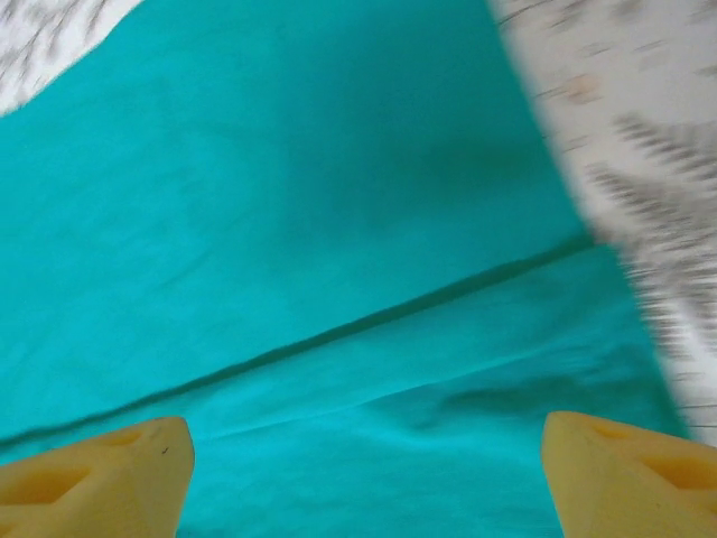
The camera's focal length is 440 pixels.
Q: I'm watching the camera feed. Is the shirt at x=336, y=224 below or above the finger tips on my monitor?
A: Above
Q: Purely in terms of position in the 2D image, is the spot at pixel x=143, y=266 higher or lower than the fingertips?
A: Higher
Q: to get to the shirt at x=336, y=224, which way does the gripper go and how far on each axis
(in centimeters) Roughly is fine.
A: Left: 1 centimetre, then up: 1 centimetre, then forward: 11 centimetres
